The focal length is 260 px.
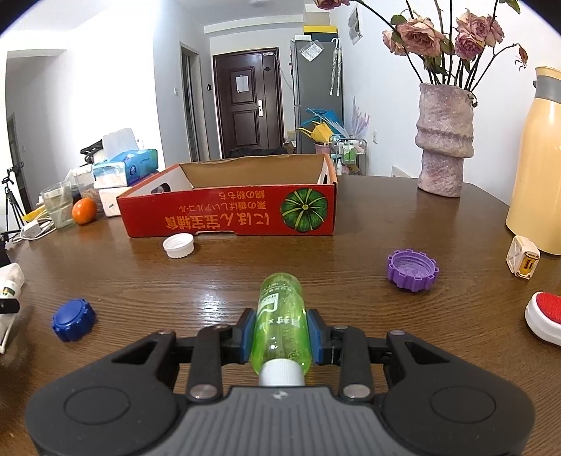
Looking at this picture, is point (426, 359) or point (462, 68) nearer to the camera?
point (426, 359)

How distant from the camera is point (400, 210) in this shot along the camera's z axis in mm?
406

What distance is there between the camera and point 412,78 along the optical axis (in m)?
0.94

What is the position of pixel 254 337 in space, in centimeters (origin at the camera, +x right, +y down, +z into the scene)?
(-1.3, 3.9, 11.6)

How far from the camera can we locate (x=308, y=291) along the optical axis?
24.6 cm

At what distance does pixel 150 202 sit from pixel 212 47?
15.882 feet

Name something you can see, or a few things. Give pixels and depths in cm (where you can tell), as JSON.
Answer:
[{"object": "red-and-white brush", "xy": [547, 317]}, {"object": "vase", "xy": [444, 147], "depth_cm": 41.3}, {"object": "clear green bottle", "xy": [281, 326]}, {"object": "blue cap", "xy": [74, 320], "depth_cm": 18.9}, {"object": "open red cardboard box", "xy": [228, 214], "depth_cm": 33.6}, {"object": "white cap", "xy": [178, 246], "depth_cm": 30.9}]

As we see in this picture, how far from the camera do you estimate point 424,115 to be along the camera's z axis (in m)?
0.43

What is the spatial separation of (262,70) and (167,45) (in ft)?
6.73

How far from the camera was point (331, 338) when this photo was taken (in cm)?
9.7

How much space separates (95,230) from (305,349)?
505 millimetres

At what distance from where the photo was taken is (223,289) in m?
0.26

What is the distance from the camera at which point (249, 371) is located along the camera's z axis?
6.68 inches

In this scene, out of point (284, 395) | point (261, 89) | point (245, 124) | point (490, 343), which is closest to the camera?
point (284, 395)

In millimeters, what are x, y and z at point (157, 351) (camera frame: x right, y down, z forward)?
(-40, 31, 72)

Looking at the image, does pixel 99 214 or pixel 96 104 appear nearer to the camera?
pixel 99 214

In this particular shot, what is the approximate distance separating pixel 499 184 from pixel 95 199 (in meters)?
1.07

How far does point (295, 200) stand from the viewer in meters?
0.32
